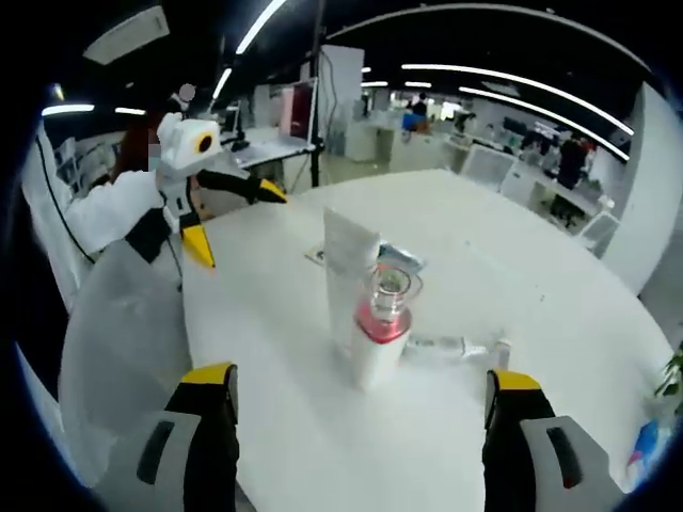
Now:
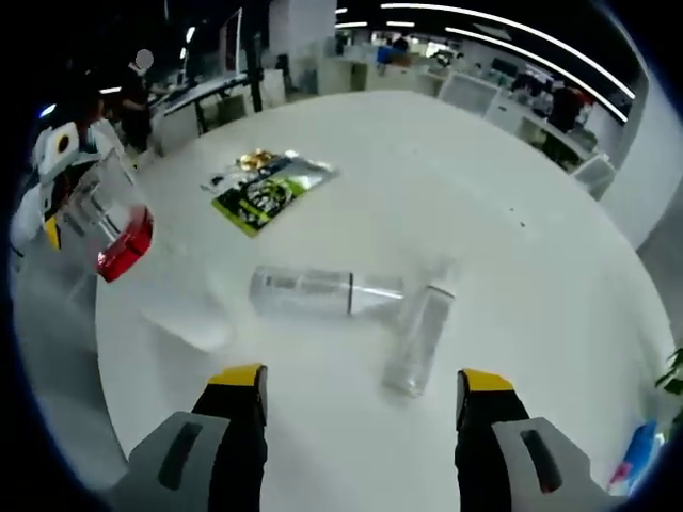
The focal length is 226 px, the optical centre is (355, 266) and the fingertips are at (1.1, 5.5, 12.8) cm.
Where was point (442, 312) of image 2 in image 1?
[506, 356]
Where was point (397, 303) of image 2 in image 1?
[485, 354]
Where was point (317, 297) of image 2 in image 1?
[447, 351]
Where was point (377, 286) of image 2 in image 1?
[475, 344]
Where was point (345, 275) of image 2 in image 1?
[458, 338]
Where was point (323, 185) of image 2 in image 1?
[417, 273]
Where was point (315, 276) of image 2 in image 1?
[443, 340]
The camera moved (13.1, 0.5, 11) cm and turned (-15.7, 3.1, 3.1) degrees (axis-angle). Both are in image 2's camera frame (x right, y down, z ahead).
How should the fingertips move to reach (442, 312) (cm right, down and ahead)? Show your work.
Match in image 1: (506, 356)
Lens distortion: too large to triangulate
Depth by eye ≈ 15.8 cm
Right of the camera ≈ 6.5 cm
Down from the camera ≈ 3.5 cm
From the fingertips = (right, down, depth) − fingertips = (6.5, 3.5, 15.8) − (1.1, 5.5, 12.8) = (5.4, -2.0, 3.0) cm
Between the fingers? no
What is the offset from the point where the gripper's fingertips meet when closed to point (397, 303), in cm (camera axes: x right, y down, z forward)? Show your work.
Match in image 1: (485, 354)
Lens distortion: too large to triangulate
Depth by eye ≈ 17.5 cm
Right of the camera = (x − centre x) × depth ÷ focal length = (397 − 355) × 17.5 ÷ 226 = 3.3 cm
Down from the camera = (y − centre y) × depth ÷ focal length = (303 − 266) × 17.5 ÷ 226 = 2.9 cm
From the fingertips = (right, down, depth) − fingertips = (3.3, 2.9, 17.5) − (1.1, 5.5, 12.8) = (2.2, -2.6, 4.7) cm
Between the fingers? no
